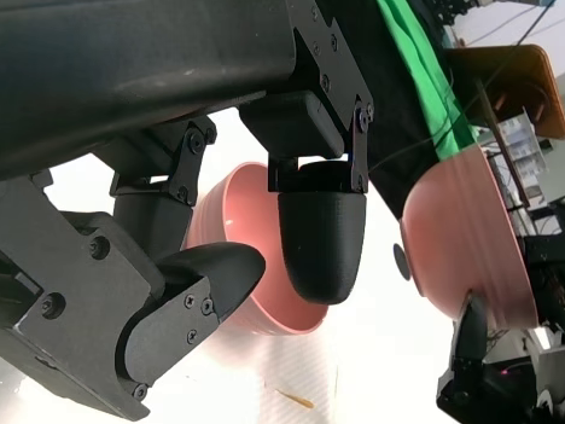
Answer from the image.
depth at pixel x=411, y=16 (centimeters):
98.7
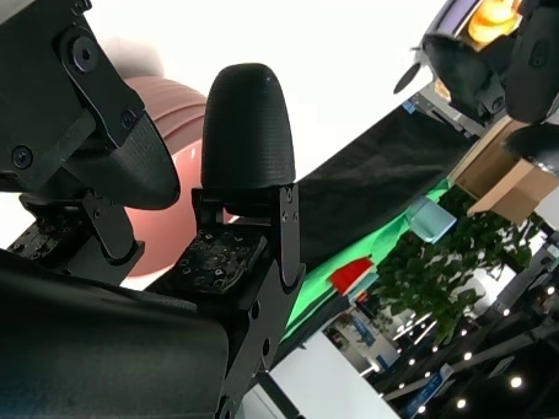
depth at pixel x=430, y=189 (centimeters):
115.5
